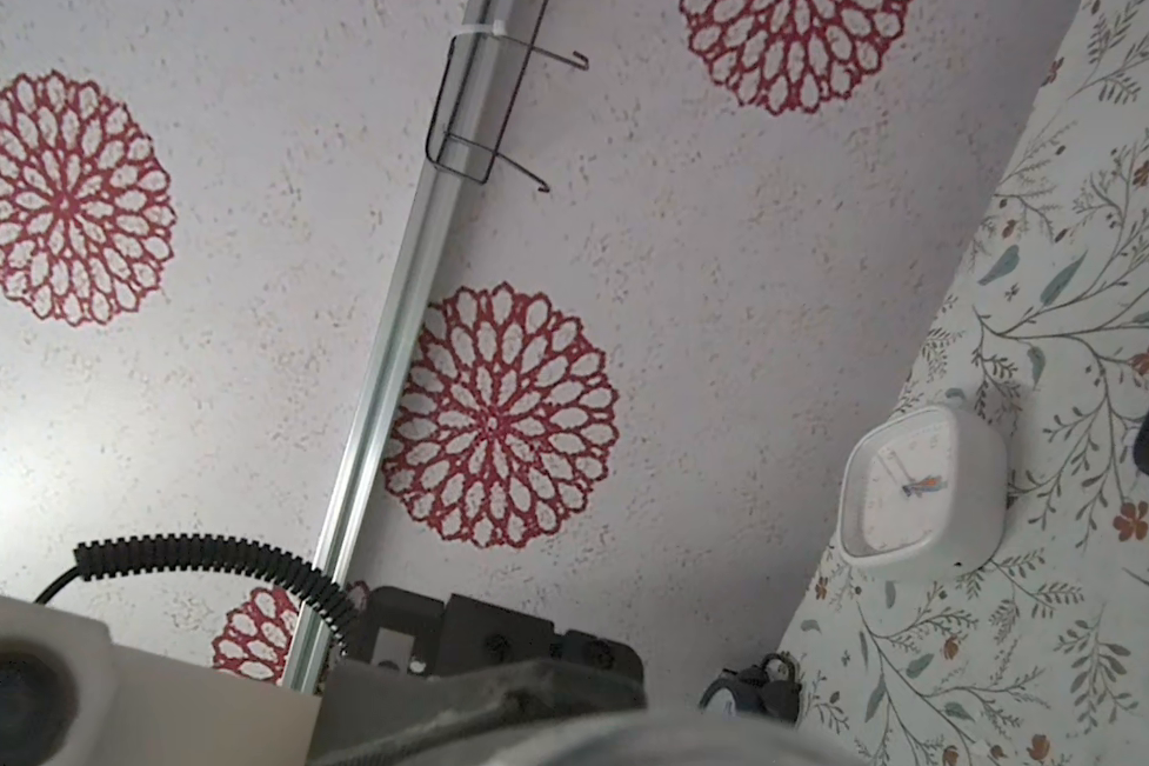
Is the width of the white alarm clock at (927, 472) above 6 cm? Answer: yes
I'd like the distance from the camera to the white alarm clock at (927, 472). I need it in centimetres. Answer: 45.6 cm
